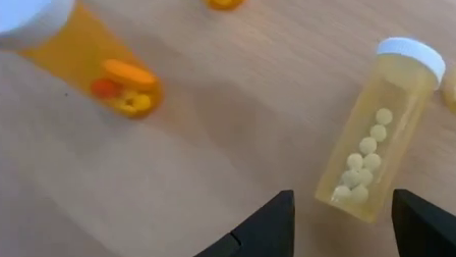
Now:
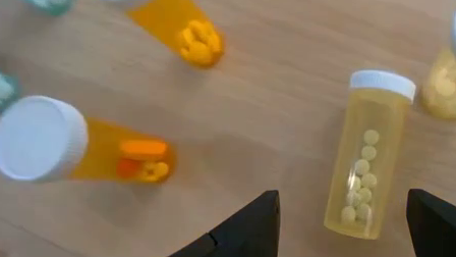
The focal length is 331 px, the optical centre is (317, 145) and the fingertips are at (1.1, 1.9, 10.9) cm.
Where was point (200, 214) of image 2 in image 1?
[176, 166]
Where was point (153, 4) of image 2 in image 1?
out of view
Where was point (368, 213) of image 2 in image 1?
[364, 196]
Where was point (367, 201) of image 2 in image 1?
[366, 184]
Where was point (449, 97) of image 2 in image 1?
out of view
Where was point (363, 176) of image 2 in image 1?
[367, 156]
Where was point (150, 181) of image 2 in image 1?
[127, 111]
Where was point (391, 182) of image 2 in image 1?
[397, 168]
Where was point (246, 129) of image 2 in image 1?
[249, 83]
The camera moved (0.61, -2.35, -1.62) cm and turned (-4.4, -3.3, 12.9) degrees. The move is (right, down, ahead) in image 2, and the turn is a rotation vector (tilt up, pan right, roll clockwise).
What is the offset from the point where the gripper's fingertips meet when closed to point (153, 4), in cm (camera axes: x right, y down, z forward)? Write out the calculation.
In image 1: out of view, so can't triangulate
Estimated depth ≈ 11.4 cm
Right of the camera = (x - centre x) * depth / focal length = (153 - 317) * 11.4 / 331 = -5.6 cm
Down from the camera = (y - centre y) * depth / focal length = (4 - 145) * 11.4 / 331 = -4.9 cm
Offset = (right, down, depth) - fingertips = (-5.6, -4.9, 11.4) - (1.1, 1.9, 10.9) = (-6.7, -6.8, 0.5) cm
Would the fingertips close on that exact spot? no
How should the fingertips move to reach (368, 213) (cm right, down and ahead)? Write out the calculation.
In image 1: (364, 196)
Lens distortion: small
Corrected for the turn = (364, 196) rotated by (4.4, 3.3, -12.9) degrees = (390, 157)
Shift in y = 157 - 213 = -56 px
Pixels from centre = 157 - 145 = 12 px
Depth = (focal length * move down - pixels from centre * move ahead) / shift = (331 * (-2.35) - 12 * (-1.62)) / (-56) = (-777.85 - (-19.44)) / (-56) = -758.41 / (-56) = 13.5 cm
Right of the camera = (x - centre x) * depth / focal length = (368 - 317) * 13.5 / 331 = 2.1 cm
Down from the camera = (y - centre y) * depth / focal length = (213 - 145) * 13.5 / 331 = 2.8 cm
Offset = (right, down, depth) - fingertips = (2.1, 2.8, 13.5) - (1.1, 1.9, 10.9) = (1.0, 0.9, 2.6) cm
Would the fingertips close on that exact spot? no
